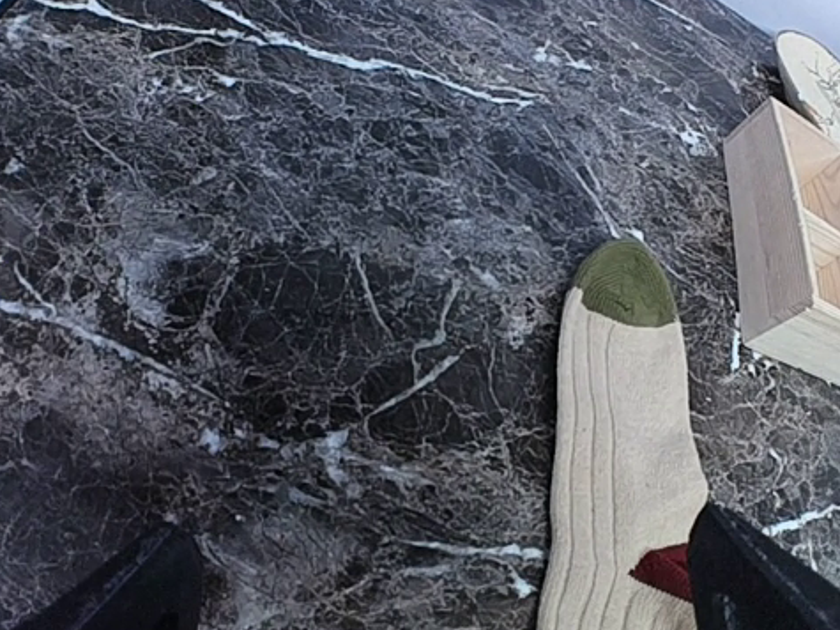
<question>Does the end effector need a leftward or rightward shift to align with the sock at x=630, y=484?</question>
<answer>The answer is right.</answer>
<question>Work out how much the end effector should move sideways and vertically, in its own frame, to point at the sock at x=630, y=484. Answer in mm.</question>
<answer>Move 79 mm to the right and 98 mm down.</answer>
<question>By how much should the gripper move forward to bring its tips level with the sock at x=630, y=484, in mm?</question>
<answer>Approx. 105 mm.</answer>
